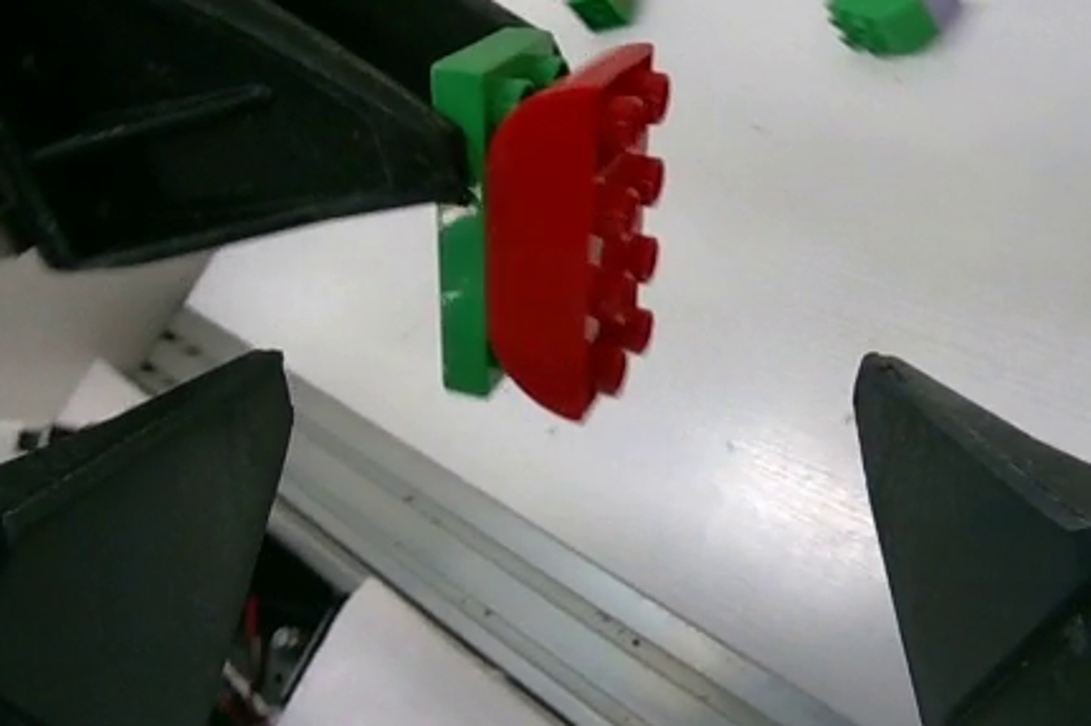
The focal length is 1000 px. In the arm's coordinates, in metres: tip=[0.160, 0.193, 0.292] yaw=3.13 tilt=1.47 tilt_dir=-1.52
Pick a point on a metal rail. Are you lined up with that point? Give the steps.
Metal rail: pixel (608, 641)
Spot straight below the gripper: (1045, 675)
Offset right in the picture ≈ -0.184 m
Offset up in the picture ≈ 0.032 m
Picture right, in the arm's axes = (cos(yaw), sin(yaw)) = (cos(3.13), sin(3.13)) = (-1.000, 0.012)
Picture up, in the arm's axes = (-sin(yaw), cos(yaw)) = (-0.012, -1.000)
Move = offset right × picture right + offset up × picture up = -0.184 × (-1.000, 0.012) + 0.032 × (-0.012, -1.000) = (0.184, -0.034) m
Target = tip + move = (0.160, 0.193) + (0.184, -0.034) = (0.344, 0.159) m
Distance to move = √(0.184² + (-0.034)²) = 0.187 m
Lined up (within 0.02 m)? 0.187 ≥ 0.02, so no
